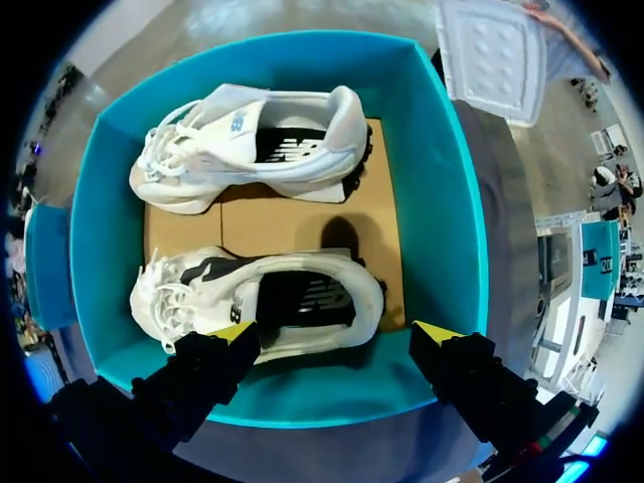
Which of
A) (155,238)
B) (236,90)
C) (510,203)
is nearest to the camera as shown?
(236,90)

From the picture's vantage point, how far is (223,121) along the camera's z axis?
13.9 centimetres

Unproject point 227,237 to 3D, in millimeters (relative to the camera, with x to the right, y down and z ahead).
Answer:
(-128, -11, 228)

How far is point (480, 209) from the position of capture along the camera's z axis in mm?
111

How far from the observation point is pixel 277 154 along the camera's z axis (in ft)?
0.62

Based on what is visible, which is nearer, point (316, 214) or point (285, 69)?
point (285, 69)

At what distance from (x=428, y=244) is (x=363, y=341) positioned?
0.10m

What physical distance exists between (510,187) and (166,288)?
1.662 ft

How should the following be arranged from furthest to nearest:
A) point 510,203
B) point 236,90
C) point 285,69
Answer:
point 510,203 → point 285,69 → point 236,90

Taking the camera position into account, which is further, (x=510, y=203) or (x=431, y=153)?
(x=510, y=203)

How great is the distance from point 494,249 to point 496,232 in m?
0.03

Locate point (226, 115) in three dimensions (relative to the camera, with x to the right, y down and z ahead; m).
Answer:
(-0.096, -0.116, 0.142)

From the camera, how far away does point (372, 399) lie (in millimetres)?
115

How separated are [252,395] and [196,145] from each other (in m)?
0.21

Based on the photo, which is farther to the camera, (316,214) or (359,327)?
(316,214)

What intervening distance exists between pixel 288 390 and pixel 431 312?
141 millimetres

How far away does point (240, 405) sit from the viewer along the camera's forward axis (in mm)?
108

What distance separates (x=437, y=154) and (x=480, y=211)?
2.28 inches

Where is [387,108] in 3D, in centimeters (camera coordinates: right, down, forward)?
(6.2, -16.6, 20.8)

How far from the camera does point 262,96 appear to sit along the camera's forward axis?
139mm

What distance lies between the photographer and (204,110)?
13.3cm

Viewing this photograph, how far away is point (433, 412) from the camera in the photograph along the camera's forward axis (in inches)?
9.70

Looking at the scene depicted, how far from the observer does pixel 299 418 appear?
10.0 cm
